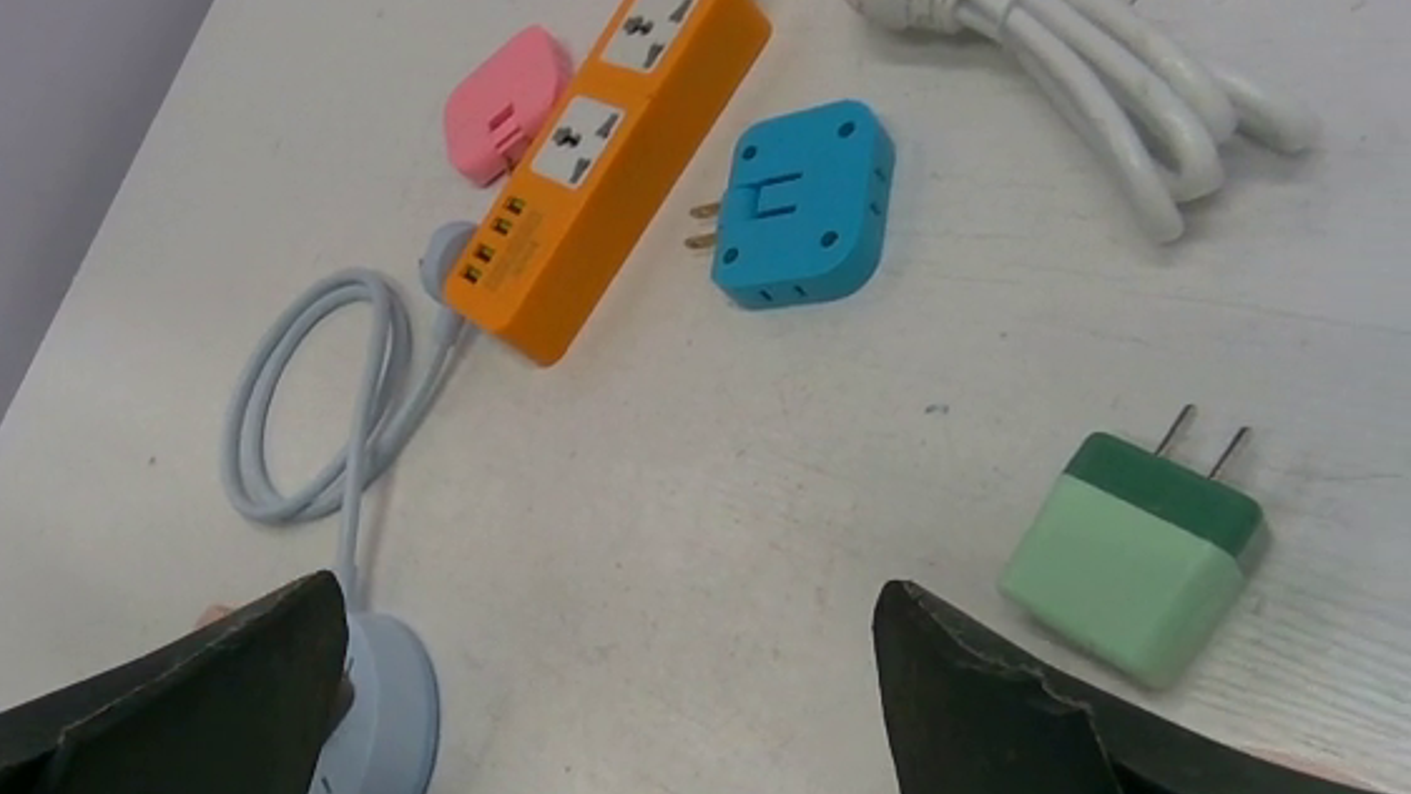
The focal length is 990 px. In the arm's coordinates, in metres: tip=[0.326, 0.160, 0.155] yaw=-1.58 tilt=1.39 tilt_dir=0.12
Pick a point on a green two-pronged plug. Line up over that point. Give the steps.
Green two-pronged plug: at (1136, 556)
Where the gripper would land: (927, 757)
Gap right in the picture ~ 0.062 m
Gap up in the picture ~ 0.032 m
Picture right, in the arm's axes = (cos(yaw), sin(yaw)) = (cos(-1.58), sin(-1.58)) = (-0.009, -1.000)
Picture up, in the arm's axes = (-sin(yaw), cos(yaw)) = (1.000, -0.009)
Move = gap right * picture right + gap up * picture up = 0.062 * (-0.009, -1.000) + 0.032 * (1.000, -0.009) = (0.031, -0.062) m
Target = tip + move = (0.326, 0.160) + (0.031, -0.062) = (0.357, 0.098) m
Length of the move = sqrt(0.031**2 + (-0.062)**2) = 0.069 m
Lined up already (within 0.02 m)? 0.069 >= 0.02, so no
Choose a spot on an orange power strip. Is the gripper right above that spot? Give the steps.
Orange power strip: at (633, 116)
Where the gripper would land: (927, 757)
Gap right in the picture ~ -0.065 m
Gap up in the picture ~ 0.227 m
Picture right, in the arm's axes = (cos(yaw), sin(yaw)) = (cos(-1.58), sin(-1.58)) = (-0.009, -1.000)
Picture up, in the arm's axes = (-sin(yaw), cos(yaw)) = (1.000, -0.009)
Move = gap right * picture right + gap up * picture up = -0.065 * (-0.009, -1.000) + 0.227 * (1.000, -0.009) = (0.228, 0.063) m
Target = tip + move = (0.326, 0.160) + (0.228, 0.063) = (0.554, 0.223) m
Length of the move = sqrt(0.228**2 + 0.063**2) = 0.237 m
Lined up (within 0.02 m)? 0.237 >= 0.02, so no
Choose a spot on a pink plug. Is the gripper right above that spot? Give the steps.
Pink plug: at (500, 104)
Where the gripper would land: (927, 757)
Gap right in the picture ~ -0.146 m
Gap up in the picture ~ 0.296 m
Picture right, in the arm's axes = (cos(yaw), sin(yaw)) = (cos(-1.58), sin(-1.58)) = (-0.009, -1.000)
Picture up, in the arm's axes = (-sin(yaw), cos(yaw)) = (1.000, -0.009)
Move = gap right * picture right + gap up * picture up = -0.146 * (-0.009, -1.000) + 0.296 * (1.000, -0.009) = (0.297, 0.143) m
Target = tip + move = (0.326, 0.160) + (0.297, 0.143) = (0.623, 0.303) m
Length of the move = sqrt(0.297**2 + 0.143**2) = 0.330 m
Lined up (within 0.02 m)? 0.330 >= 0.02, so no
